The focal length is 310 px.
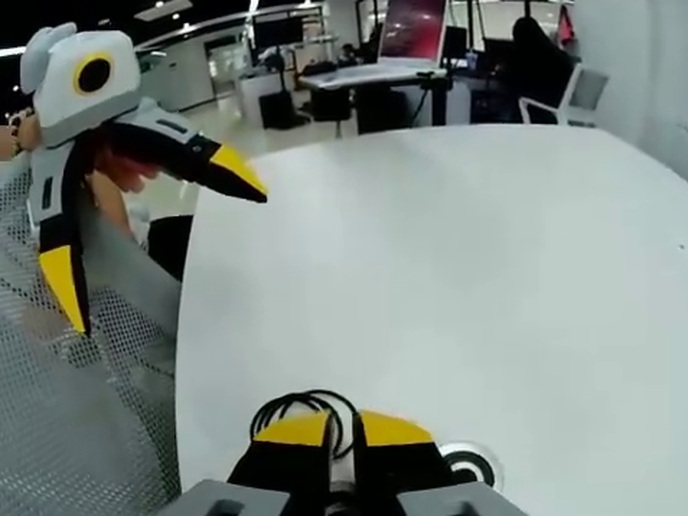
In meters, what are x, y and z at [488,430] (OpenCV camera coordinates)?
(0.078, 0.093, 0.132)

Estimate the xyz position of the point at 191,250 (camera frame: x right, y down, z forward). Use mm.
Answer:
(-156, -8, 285)

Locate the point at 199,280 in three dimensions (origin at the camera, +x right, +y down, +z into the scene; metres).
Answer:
(-0.127, 0.020, 0.248)

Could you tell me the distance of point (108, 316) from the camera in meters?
0.172

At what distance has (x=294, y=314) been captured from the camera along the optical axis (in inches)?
8.26

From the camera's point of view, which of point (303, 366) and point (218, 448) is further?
point (303, 366)

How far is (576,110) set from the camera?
119.2 cm

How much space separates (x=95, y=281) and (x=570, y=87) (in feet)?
6.233

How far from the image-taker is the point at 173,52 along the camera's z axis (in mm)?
3510

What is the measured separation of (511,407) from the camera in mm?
140

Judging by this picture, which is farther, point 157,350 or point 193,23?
point 193,23

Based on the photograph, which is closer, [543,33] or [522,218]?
[522,218]

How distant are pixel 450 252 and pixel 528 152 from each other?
35.6 centimetres

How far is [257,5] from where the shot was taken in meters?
3.353

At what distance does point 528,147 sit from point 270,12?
16.712 feet

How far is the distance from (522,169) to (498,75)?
1.646 m

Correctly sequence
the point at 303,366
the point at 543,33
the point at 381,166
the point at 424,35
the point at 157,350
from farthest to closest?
the point at 543,33 > the point at 424,35 > the point at 381,166 > the point at 157,350 > the point at 303,366

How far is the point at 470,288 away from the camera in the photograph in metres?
0.214

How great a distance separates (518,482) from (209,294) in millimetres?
251

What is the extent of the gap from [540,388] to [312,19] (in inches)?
207.96

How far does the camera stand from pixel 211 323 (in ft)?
0.682

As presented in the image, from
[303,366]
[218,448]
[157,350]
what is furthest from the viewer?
[157,350]

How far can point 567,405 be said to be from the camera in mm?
130
